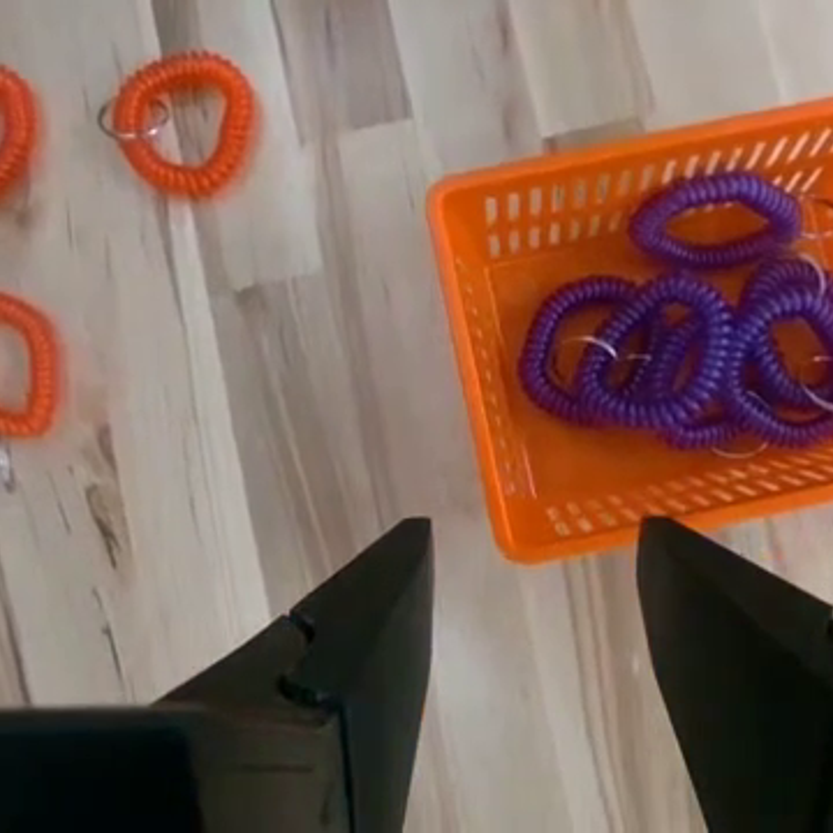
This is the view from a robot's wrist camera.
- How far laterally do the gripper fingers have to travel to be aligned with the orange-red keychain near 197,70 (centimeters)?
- 11.4 centimetres to the left
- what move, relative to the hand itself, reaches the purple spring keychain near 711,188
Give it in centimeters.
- 6.2 centimetres to the right / 4.1 centimetres up / 14.6 centimetres forward
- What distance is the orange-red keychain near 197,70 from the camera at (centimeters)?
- 27.5 centimetres
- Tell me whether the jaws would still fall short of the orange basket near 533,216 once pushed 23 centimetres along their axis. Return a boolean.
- False
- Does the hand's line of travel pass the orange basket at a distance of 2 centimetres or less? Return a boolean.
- False
